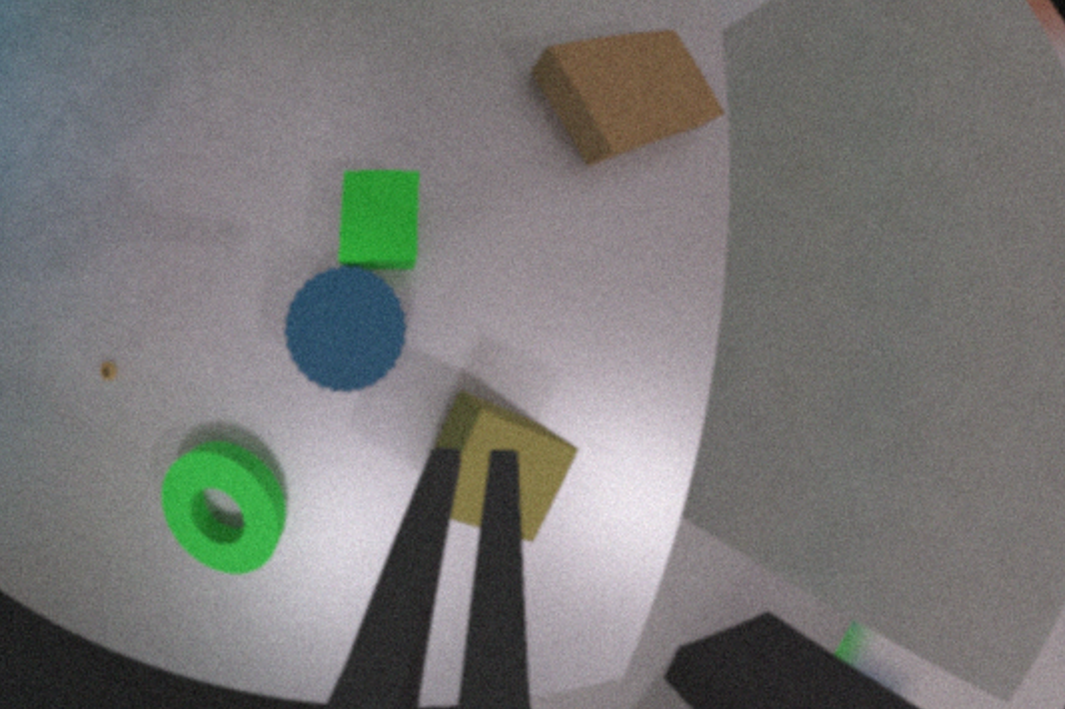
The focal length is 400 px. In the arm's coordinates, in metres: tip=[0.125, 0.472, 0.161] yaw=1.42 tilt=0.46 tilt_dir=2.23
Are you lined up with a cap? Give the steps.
Cap: at (344, 328)
Where the gripper would land: (426, 378)
Error right in the image ≈ -0.037 m
Error up in the image ≈ 0.026 m
Image right, in the arm's axes = (cos(yaw), sin(yaw)) = (cos(1.42), sin(1.42)) = (0.150, 0.989)
Image up, in the arm's axes = (-sin(yaw), cos(yaw)) = (-0.989, 0.150)
Move = error right × image right + error up × image up = -0.037 × (0.150, 0.989) + 0.026 × (-0.989, 0.150) = (-0.031, -0.033) m
Target = tip + move = (0.125, 0.472) + (-0.031, -0.033) = (0.094, 0.439) m
Distance to move = √((-0.031)² + (-0.033)²) = 0.045 m
Lined up (within 0.02 m)? 0.045 ≥ 0.02, so no
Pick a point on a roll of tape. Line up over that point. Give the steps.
Roll of tape: at (238, 482)
Where the gripper would land: (426, 378)
Error right in the image ≈ -0.097 m
Error up in the image ≈ -0.045 m
Image right, in the arm's axes = (cos(yaw), sin(yaw)) = (cos(1.42), sin(1.42)) = (0.150, 0.989)
Image up, in the arm's axes = (-sin(yaw), cos(yaw)) = (-0.989, 0.150)
Move = error right × image right + error up × image up = -0.097 × (0.150, 0.989) + (-0.045) × (-0.989, 0.150) = (0.030, -0.103) m
Target = tip + move = (0.125, 0.472) + (0.030, -0.103) = (0.155, 0.369) m
Distance to move = √(0.030² + (-0.103)²) = 0.107 m
Lined up before moving (within 0.02 m)? 0.107 ≥ 0.02, so no
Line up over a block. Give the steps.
Block: at (500, 432)
Where the gripper would land: (426, 378)
Error right in the image ≈ 0.026 m
Error up in the image ≈ -0.016 m
Image right, in the arm's axes = (cos(yaw), sin(yaw)) = (cos(1.42), sin(1.42)) = (0.150, 0.989)
Image up, in the arm's axes = (-sin(yaw), cos(yaw)) = (-0.989, 0.150)
Move = error right × image right + error up × image up = 0.026 × (0.150, 0.989) + (-0.016) × (-0.989, 0.150) = (0.020, 0.023) m
Target = tip + move = (0.125, 0.472) + (0.020, 0.023) = (0.145, 0.495) m
Distance to move = √(0.020² + 0.023²) = 0.030 m
Lined up before moving (within 0.02 m)? 0.030 ≥ 0.02, so no
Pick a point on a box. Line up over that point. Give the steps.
Box: at (624, 90)
Where the gripper would land: (426, 378)
Error right in the image ≈ 0.101 m
Error up in the image ≈ 0.162 m
Image right, in the arm's axes = (cos(yaw), sin(yaw)) = (cos(1.42), sin(1.42)) = (0.150, 0.989)
Image up, in the arm's axes = (-sin(yaw), cos(yaw)) = (-0.989, 0.150)
Move = error right × image right + error up × image up = 0.101 × (0.150, 0.989) + 0.162 × (-0.989, 0.150) = (-0.145, 0.124) m
Target = tip + move = (0.125, 0.472) + (-0.145, 0.124) = (-0.020, 0.596) m
Distance to move = √((-0.145)² + 0.124²) = 0.191 m
Lined up before moving (within 0.02 m)? 0.191 ≥ 0.02, so no
